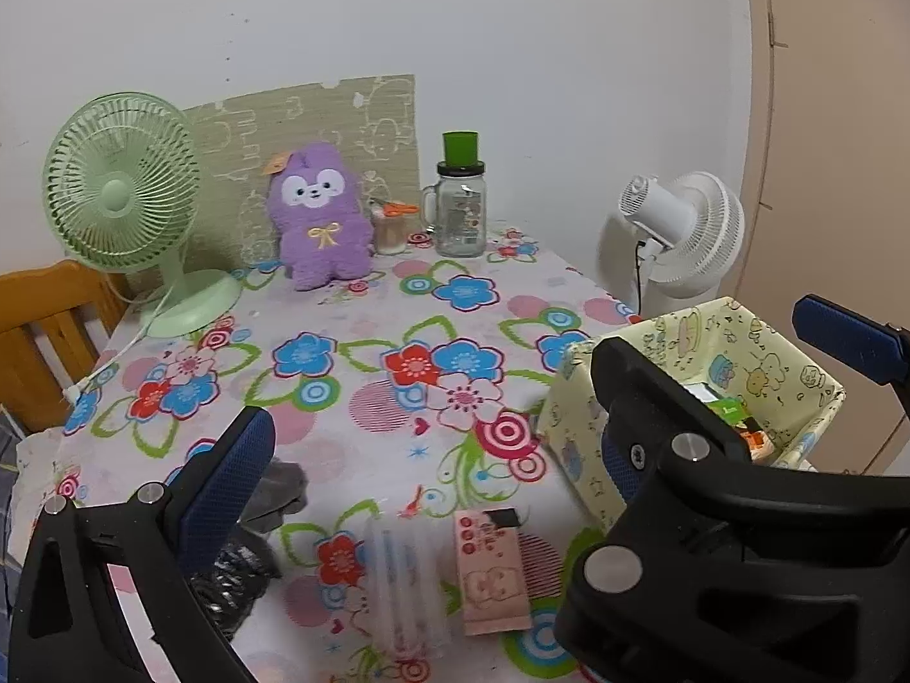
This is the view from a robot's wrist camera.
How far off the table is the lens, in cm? 25.7 cm.
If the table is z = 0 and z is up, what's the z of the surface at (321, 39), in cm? 35.6 cm.
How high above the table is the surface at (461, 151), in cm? 16.2 cm.
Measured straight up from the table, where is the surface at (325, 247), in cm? 5.5 cm.
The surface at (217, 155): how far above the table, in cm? 19.6 cm.
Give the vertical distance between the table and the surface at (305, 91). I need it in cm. 27.1 cm.
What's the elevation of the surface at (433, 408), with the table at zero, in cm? 0.0 cm.
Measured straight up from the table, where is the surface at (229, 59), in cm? 34.9 cm.
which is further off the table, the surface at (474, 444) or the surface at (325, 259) The surface at (325, 259).
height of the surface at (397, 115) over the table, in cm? 21.1 cm.
